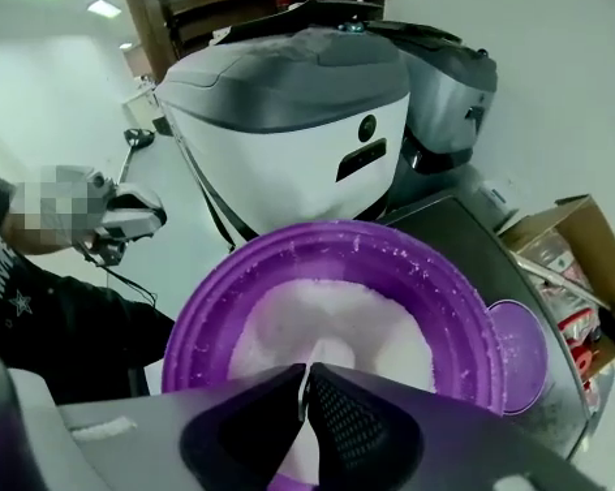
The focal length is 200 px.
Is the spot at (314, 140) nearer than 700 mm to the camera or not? Yes
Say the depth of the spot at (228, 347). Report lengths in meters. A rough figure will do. 0.12 m
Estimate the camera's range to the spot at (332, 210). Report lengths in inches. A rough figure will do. 18 in
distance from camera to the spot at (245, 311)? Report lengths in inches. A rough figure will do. 5 in
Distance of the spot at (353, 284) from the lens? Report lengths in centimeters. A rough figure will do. 15 cm
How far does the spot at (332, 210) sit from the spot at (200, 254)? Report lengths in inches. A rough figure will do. 49 in
